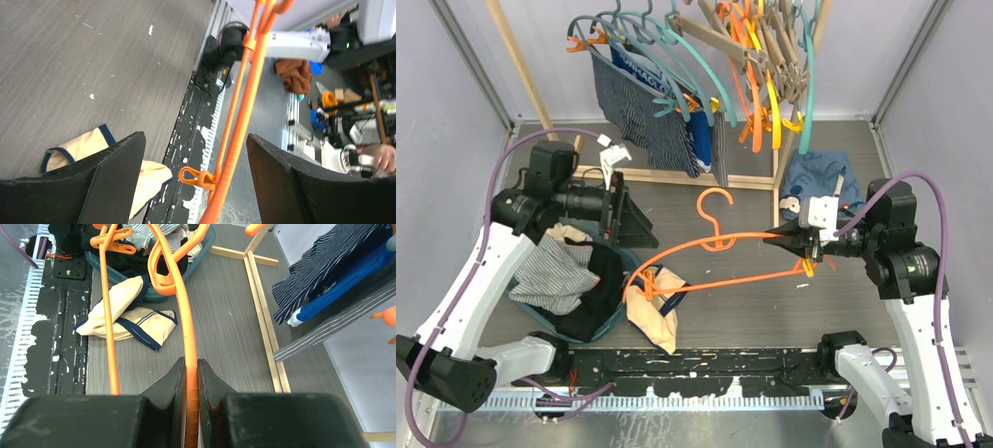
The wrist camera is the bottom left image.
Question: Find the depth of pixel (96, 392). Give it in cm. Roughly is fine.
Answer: about 41 cm

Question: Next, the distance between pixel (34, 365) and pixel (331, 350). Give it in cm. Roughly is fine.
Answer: about 81 cm

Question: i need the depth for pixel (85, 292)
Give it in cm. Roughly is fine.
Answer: about 49 cm

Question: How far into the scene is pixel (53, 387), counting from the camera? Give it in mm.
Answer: about 385 mm

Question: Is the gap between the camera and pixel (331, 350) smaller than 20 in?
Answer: no

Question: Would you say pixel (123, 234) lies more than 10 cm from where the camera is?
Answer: yes

